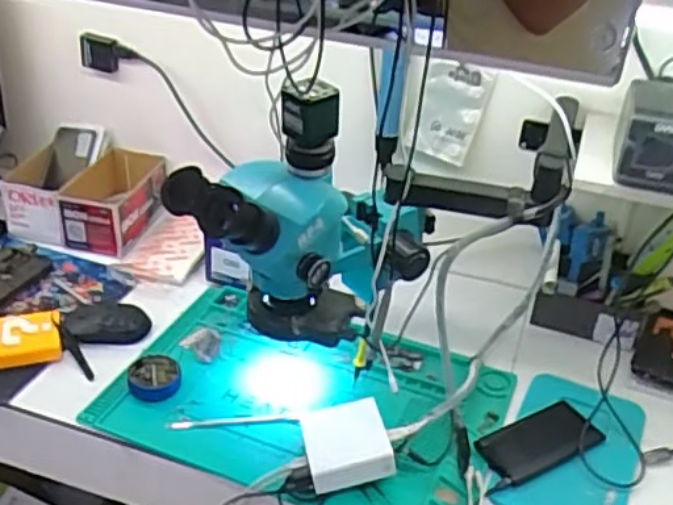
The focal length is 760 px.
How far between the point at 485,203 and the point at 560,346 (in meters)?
0.293

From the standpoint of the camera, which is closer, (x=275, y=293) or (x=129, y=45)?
(x=275, y=293)

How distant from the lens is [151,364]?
2.925 ft

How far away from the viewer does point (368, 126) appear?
2.872 ft

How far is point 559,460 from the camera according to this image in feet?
2.706

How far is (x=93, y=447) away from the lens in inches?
33.46

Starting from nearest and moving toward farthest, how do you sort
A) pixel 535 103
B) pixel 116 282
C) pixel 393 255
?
pixel 393 255, pixel 535 103, pixel 116 282

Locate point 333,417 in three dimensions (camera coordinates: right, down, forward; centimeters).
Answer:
(-0.3, 17.9, 82.7)

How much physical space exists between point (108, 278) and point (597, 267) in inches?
25.50

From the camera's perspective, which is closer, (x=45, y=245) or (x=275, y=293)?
(x=275, y=293)

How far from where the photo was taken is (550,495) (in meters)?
0.784

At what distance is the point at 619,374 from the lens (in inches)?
36.58

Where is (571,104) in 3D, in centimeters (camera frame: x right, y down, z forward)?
(27.7, -17.5, 89.3)

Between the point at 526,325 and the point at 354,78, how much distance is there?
44.6 cm

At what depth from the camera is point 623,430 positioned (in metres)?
0.861

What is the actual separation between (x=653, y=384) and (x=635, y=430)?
9.3cm

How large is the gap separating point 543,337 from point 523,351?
35mm

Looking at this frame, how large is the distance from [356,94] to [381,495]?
0.411m

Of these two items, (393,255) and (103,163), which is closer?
(393,255)

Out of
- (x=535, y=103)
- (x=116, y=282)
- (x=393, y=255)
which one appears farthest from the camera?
(x=116, y=282)

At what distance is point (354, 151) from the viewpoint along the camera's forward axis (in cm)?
92.5

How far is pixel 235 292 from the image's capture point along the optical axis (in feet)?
3.396

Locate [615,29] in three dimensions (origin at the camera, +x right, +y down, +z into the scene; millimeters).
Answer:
(225, -179, 608)
